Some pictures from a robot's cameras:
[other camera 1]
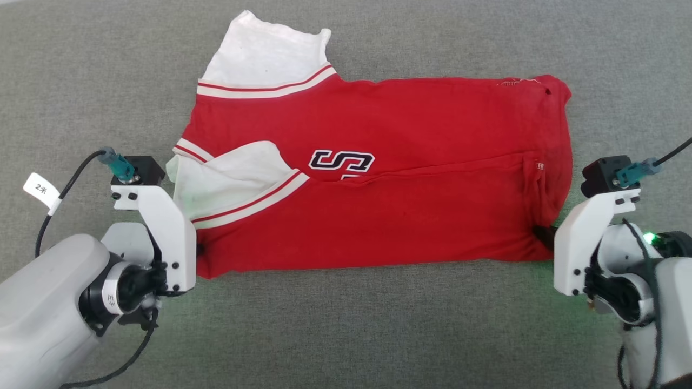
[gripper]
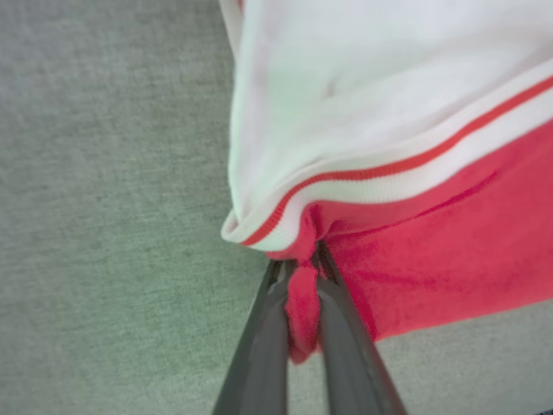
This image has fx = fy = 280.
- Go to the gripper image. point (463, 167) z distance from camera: 88 mm
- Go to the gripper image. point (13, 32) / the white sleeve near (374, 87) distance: 111 mm
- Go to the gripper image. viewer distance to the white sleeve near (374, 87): 81 mm
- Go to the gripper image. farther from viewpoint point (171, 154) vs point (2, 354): point (2, 354)
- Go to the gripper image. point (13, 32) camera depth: 88 mm
